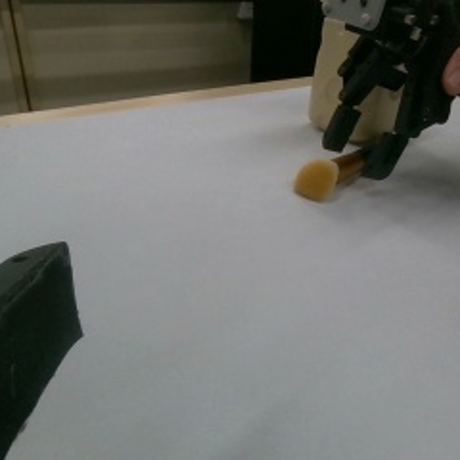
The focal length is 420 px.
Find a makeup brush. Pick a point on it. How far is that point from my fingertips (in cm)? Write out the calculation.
Where the fingertips would meet: at (264, 257), depth ≈ 11.4 cm
Makeup brush: at (324, 173), depth ≈ 31.5 cm
Forward = object depth − fingertip depth = 31.5 − 11.4 = 20.1 cm
Right of the fingertips ≈ 6.3 cm
Down from the fingertips ≈ -5.1 cm
Distance = √(forward² + right² + down²) = √(20.1² + 6.3² + (-5.1)²) = 21.7 cm
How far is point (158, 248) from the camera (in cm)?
25.5
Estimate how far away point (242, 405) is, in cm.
17.1
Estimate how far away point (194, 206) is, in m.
0.300
